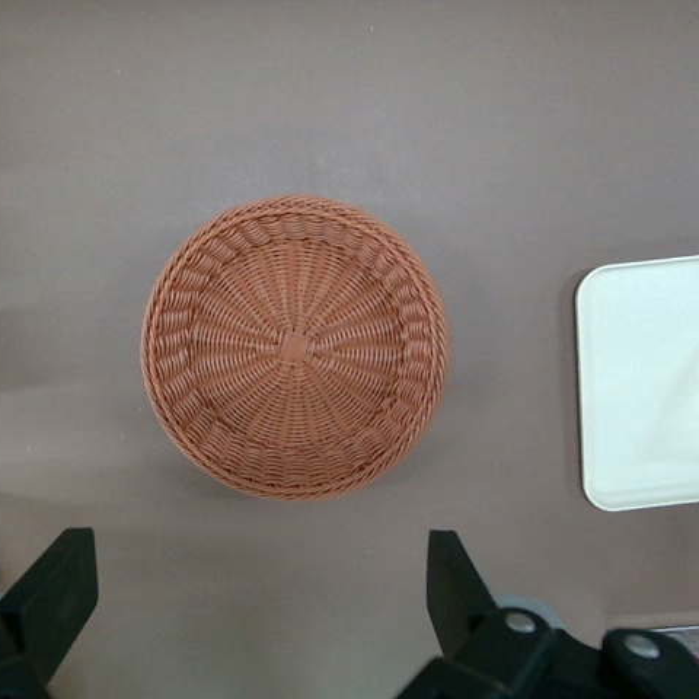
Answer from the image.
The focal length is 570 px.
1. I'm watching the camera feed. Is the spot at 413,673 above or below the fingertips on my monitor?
below
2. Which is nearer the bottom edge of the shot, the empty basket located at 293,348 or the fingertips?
the fingertips
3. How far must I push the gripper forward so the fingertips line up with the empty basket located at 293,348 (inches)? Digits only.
16.6
